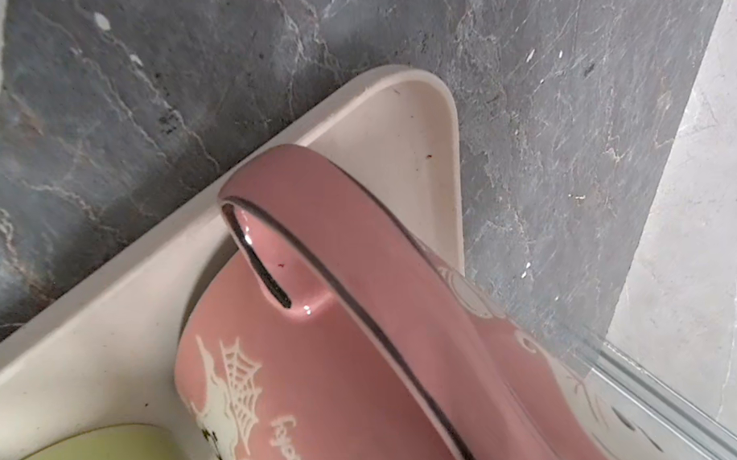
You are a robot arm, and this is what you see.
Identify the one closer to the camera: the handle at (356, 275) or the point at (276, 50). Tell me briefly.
The handle at (356, 275) is closer to the camera.

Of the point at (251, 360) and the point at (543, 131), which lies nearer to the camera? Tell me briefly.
The point at (251, 360) is closer.

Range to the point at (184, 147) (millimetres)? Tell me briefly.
Approximately 130 millimeters.

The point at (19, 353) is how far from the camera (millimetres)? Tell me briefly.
Maybe 115 millimeters.

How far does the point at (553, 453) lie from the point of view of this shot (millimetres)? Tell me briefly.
Roughly 104 millimeters from the viewpoint.

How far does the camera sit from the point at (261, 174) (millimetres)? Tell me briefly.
Its depth is about 122 millimeters.

